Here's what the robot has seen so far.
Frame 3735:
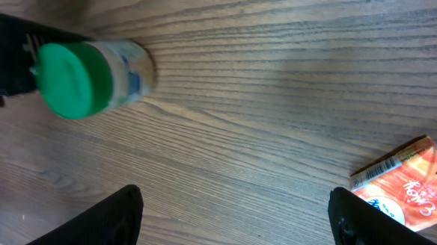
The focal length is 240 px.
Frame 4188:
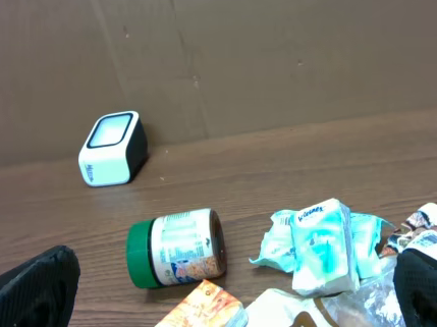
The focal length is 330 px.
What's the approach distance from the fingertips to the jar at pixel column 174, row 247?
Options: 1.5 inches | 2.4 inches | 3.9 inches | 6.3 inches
6.3 inches
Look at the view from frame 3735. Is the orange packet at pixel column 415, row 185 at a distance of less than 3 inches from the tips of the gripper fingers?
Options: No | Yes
No
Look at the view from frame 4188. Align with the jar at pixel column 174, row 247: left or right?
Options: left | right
left
